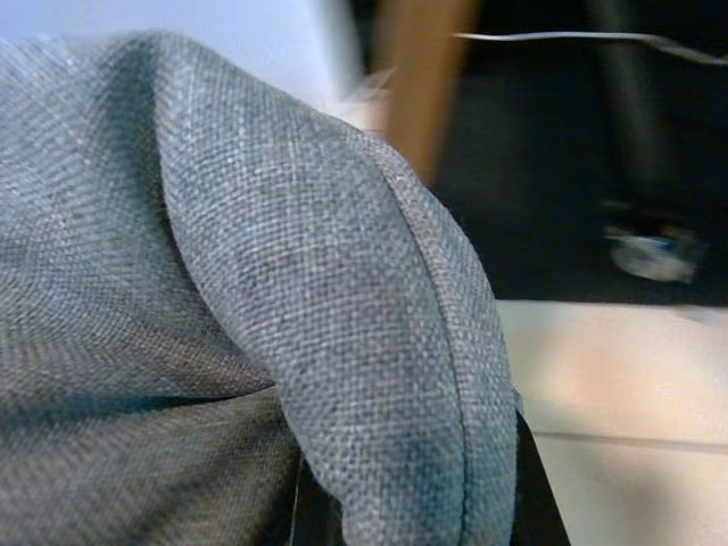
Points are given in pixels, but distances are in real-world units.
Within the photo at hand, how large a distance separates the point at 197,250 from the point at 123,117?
0.066 ft

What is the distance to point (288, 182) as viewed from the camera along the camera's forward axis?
56mm

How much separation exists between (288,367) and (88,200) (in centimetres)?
3.5

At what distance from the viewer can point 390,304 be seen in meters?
0.055

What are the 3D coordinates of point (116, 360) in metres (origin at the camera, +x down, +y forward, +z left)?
(0.014, 0.070, 0.037)

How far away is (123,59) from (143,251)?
2.5cm

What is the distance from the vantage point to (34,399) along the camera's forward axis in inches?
2.42

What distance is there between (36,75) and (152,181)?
20 mm

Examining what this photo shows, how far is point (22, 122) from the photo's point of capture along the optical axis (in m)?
0.063

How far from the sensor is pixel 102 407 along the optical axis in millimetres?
66

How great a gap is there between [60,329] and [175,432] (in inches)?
0.88

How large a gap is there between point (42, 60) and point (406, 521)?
0.075 m

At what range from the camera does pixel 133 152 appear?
6.2cm

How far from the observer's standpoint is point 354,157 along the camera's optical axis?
0.061 m

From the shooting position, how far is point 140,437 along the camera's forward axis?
64mm

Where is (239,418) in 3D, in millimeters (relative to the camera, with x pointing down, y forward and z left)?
(24, 73, 20)

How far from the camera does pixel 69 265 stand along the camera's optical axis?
0.212 feet

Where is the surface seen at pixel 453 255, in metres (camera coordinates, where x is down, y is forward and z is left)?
(-0.001, 0.063, -0.012)
